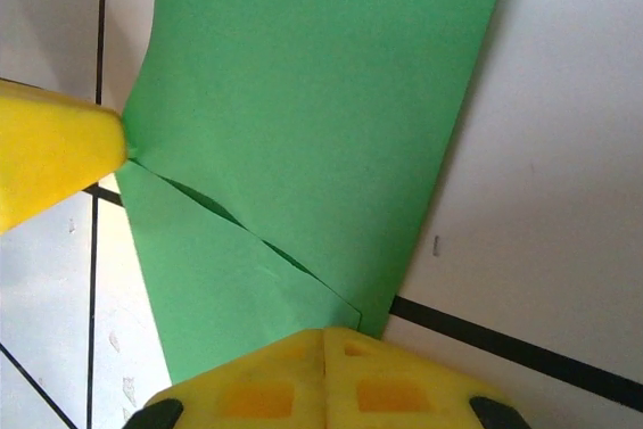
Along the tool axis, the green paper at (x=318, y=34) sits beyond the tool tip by 0.03 m.
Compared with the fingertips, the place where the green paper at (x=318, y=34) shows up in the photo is higher.
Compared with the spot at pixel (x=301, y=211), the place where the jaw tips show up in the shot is lower.
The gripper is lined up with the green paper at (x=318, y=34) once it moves 0.00 m to the left and 0.06 m up.
